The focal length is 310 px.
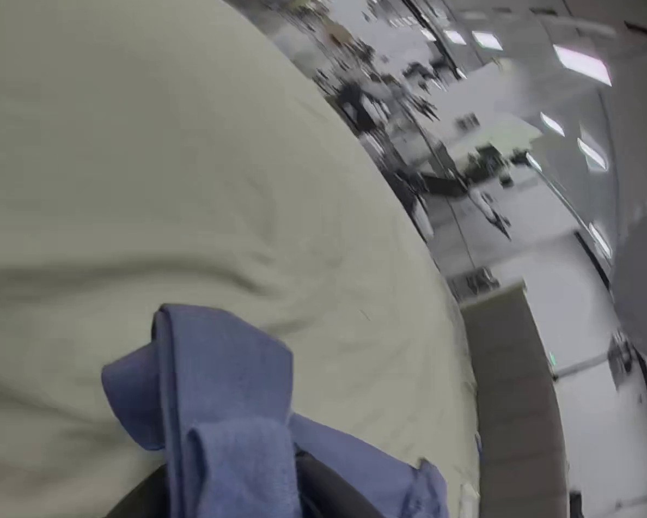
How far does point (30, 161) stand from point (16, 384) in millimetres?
139

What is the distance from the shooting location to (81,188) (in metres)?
0.15

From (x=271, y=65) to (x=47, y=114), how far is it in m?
0.63

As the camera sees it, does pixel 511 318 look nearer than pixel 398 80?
Yes

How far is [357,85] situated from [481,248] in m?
2.45

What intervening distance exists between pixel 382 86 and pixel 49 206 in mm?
4323

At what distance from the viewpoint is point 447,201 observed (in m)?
3.99

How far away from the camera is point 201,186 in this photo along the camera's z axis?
256 millimetres

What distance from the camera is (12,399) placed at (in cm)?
7.7

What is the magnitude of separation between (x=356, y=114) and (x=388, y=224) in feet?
11.75

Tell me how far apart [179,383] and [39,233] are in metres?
0.14

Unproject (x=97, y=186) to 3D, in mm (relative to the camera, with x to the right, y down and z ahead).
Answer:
(-146, -55, 165)

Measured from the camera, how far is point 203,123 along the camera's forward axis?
12.15 inches

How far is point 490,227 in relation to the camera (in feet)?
10.45

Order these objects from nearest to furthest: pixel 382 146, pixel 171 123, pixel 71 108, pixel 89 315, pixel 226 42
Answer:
1. pixel 89 315
2. pixel 71 108
3. pixel 171 123
4. pixel 226 42
5. pixel 382 146

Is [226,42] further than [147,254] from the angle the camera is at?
Yes

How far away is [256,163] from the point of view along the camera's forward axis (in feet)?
1.18

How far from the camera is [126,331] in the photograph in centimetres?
14.4

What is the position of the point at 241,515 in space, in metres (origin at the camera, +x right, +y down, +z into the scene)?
(-0.016, 0.061, 0.054)

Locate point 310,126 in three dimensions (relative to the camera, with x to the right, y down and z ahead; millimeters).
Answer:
(-16, -280, 622)

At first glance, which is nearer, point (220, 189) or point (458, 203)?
point (220, 189)

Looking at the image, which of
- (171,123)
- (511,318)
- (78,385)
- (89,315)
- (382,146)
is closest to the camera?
(78,385)

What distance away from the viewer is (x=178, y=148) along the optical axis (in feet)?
0.83
